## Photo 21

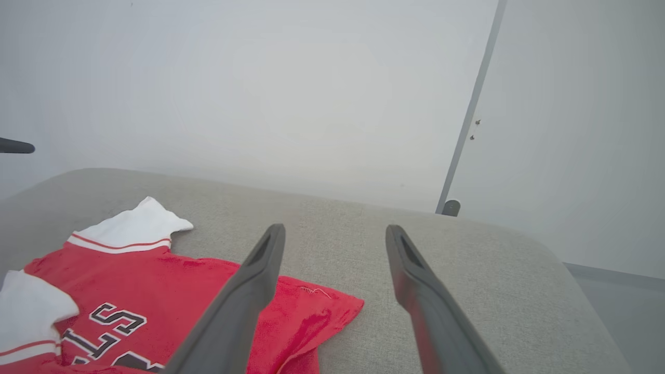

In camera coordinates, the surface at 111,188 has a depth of 51.8 centimetres.
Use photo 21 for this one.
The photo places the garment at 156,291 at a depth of 30.2 centimetres.
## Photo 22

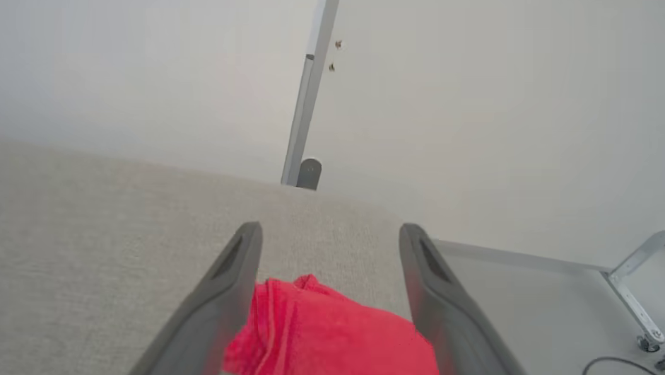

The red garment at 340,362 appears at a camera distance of 23.2 centimetres.
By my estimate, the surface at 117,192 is 35.0 centimetres from the camera.
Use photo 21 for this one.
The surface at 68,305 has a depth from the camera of 27.2 centimetres.
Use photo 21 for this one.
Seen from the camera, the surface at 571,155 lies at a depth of 61.2 centimetres.
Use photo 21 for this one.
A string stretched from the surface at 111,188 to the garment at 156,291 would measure 34.9 centimetres.
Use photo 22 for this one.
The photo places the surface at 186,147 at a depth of 57.7 centimetres.
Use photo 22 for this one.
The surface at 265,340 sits 23.2 centimetres from the camera.
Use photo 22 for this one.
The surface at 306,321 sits 24.5 centimetres from the camera.
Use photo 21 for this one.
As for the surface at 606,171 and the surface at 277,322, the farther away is the surface at 606,171.
